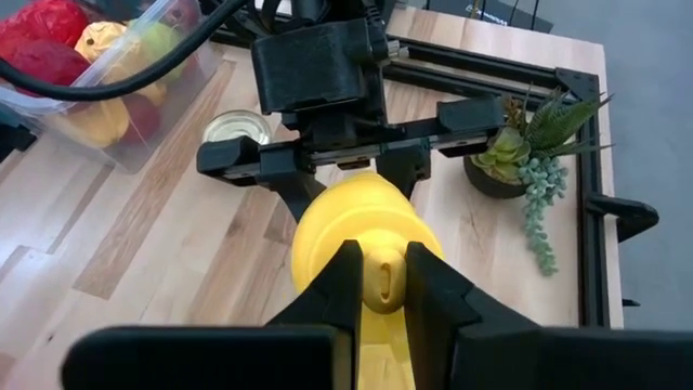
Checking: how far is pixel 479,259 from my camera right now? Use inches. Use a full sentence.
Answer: Measured from the camera, pixel 479,259 is 15.9 inches away.
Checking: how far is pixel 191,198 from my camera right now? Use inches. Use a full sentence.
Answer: Measured from the camera, pixel 191,198 is 17.2 inches away.
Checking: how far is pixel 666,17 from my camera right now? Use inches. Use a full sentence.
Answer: Measured from the camera, pixel 666,17 is 75.2 inches away.
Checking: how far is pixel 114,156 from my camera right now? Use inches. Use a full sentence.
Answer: Measured from the camera, pixel 114,156 is 16.3 inches away.
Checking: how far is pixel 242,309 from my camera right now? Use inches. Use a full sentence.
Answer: Measured from the camera, pixel 242,309 is 14.8 inches away.
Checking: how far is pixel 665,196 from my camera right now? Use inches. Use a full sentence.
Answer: Measured from the camera, pixel 665,196 is 55.5 inches away.
